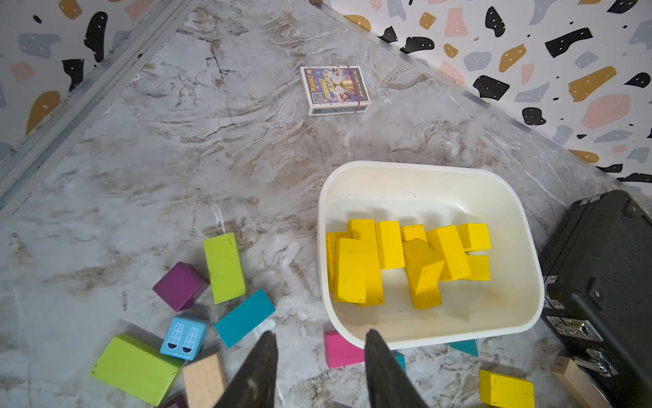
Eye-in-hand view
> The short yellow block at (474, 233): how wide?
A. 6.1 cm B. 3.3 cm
B. 3.3 cm
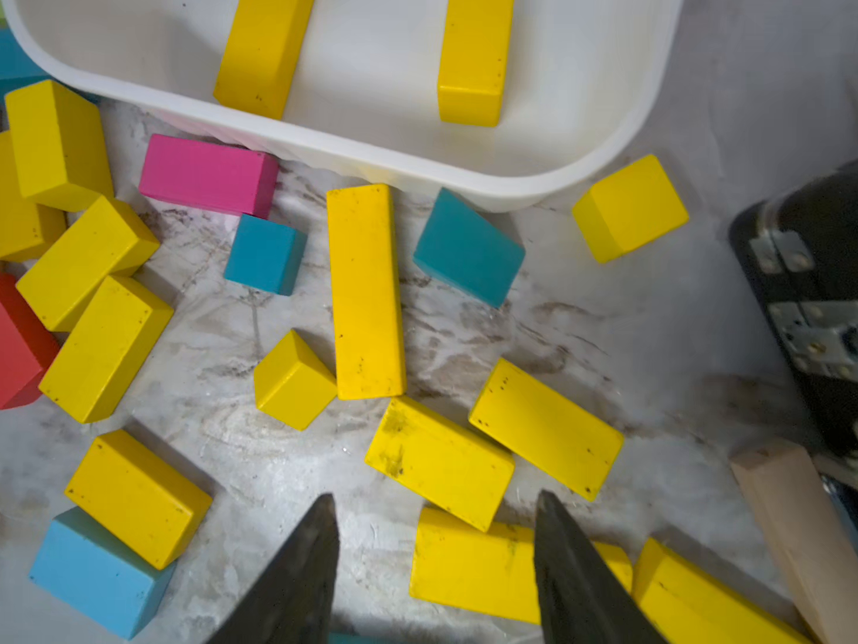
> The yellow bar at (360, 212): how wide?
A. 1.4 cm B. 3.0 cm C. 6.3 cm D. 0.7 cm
B. 3.0 cm
